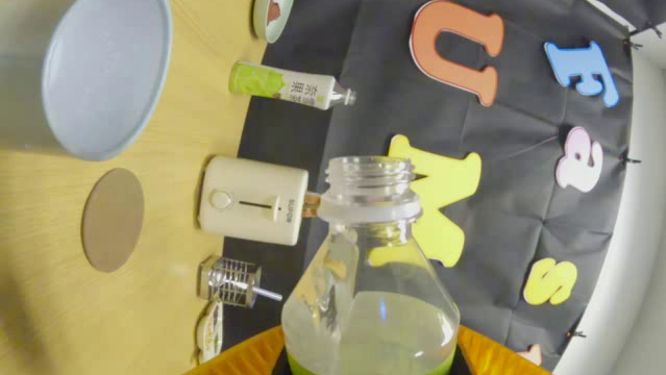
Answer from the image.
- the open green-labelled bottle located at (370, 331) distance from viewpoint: 94mm
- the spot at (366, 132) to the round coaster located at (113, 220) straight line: 631mm
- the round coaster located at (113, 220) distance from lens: 278mm
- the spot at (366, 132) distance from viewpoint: 802mm
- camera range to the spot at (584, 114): 932mm
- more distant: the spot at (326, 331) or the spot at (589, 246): the spot at (589, 246)
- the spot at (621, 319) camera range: 1104mm
